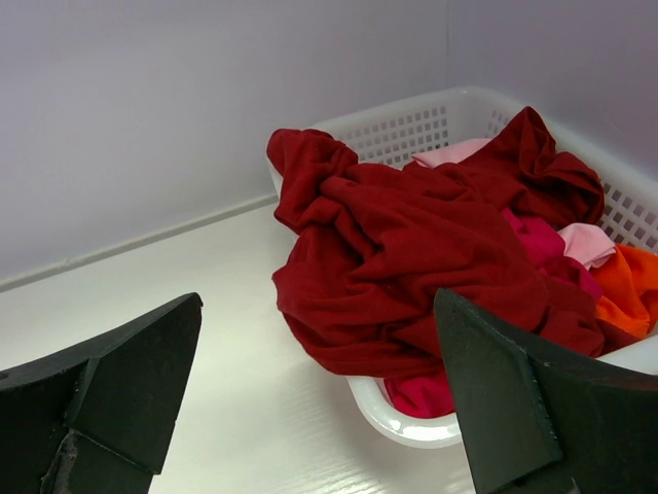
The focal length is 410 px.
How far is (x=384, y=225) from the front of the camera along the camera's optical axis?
247 mm

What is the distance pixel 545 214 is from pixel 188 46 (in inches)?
14.90

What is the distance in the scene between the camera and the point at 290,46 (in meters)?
0.446

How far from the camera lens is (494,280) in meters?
0.228

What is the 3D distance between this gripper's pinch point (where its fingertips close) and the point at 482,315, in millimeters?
58

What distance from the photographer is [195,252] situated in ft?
1.592

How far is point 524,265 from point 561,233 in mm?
111

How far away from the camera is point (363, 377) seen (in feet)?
0.734

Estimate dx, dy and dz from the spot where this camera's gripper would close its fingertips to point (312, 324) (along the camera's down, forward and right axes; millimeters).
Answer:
(23, 81, -6)

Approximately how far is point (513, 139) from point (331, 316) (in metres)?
0.274

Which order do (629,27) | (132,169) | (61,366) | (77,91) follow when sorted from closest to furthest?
(61,366)
(629,27)
(77,91)
(132,169)

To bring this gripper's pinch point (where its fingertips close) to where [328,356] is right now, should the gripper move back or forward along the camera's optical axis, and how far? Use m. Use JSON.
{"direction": "forward", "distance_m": 0.078}

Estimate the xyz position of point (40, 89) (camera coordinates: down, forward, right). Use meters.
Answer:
(-0.161, 0.401, -0.290)

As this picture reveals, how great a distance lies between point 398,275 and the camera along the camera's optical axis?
0.767 ft

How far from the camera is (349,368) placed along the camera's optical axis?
0.733 ft

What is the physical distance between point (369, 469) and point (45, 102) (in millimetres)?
459

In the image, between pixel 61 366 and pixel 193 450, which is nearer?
pixel 61 366

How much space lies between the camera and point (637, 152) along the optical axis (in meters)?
0.306

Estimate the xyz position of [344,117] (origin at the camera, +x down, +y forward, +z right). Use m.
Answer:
(-0.145, 0.445, 0.015)

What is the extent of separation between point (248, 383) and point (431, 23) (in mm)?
442

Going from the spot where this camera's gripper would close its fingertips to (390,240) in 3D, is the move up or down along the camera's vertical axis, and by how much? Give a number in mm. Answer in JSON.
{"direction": "up", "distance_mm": 25}

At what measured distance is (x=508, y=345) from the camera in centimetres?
9.3

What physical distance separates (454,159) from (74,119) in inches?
16.05

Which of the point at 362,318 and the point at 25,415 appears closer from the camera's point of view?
the point at 25,415

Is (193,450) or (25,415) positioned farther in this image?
(193,450)

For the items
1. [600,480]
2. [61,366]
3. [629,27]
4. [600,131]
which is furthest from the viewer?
[600,131]

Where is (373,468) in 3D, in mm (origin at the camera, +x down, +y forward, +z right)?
(153, 282, 30)
